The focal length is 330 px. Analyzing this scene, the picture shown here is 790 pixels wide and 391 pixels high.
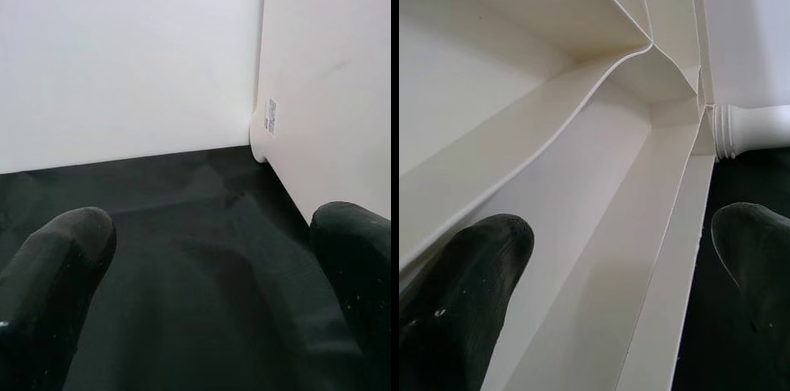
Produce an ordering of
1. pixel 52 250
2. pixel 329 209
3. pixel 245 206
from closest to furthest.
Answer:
pixel 52 250 < pixel 329 209 < pixel 245 206

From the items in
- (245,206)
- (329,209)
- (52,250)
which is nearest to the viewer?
(52,250)

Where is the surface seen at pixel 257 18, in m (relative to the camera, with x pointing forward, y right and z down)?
(0.503, 0.094, -0.268)

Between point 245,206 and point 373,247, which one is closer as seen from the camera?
point 373,247

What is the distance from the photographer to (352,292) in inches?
3.14

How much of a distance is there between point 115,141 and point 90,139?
0.144 feet

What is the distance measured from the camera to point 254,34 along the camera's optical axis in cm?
51.3

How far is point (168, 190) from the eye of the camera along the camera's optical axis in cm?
53.5

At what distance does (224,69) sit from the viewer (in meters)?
0.541

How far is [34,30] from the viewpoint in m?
0.476

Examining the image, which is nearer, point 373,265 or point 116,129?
point 373,265

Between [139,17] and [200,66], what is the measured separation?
4.60 inches

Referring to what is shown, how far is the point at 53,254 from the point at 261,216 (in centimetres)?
42.1

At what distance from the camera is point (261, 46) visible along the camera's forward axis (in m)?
0.500

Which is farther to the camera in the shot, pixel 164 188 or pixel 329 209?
pixel 164 188

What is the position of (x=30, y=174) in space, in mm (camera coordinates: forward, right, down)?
(590, -299, -38)

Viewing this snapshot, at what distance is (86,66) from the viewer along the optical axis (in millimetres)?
513

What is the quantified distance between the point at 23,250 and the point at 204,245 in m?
0.376

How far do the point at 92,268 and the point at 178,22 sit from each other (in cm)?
50.2

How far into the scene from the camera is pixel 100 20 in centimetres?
48.0

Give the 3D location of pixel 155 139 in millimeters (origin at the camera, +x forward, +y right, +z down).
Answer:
(594, -73, -102)

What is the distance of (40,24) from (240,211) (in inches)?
15.67

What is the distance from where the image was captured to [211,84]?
21.77 inches
